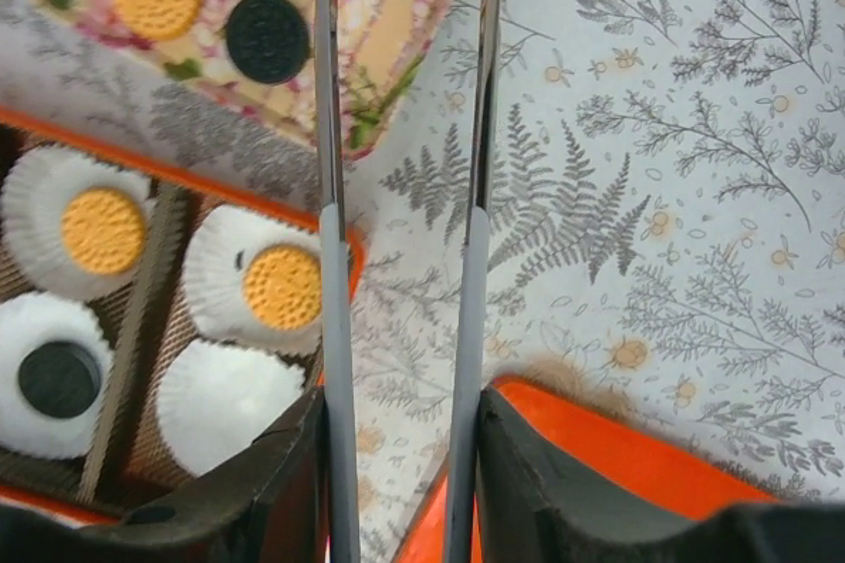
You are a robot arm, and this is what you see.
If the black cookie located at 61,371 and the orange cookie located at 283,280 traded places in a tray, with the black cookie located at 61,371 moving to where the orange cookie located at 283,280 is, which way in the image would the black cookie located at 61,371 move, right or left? Right.
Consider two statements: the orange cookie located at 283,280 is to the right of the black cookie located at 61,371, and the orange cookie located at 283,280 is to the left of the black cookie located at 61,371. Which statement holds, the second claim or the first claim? The first claim.
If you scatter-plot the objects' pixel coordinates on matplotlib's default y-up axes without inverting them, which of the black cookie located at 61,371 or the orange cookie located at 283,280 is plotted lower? The orange cookie.
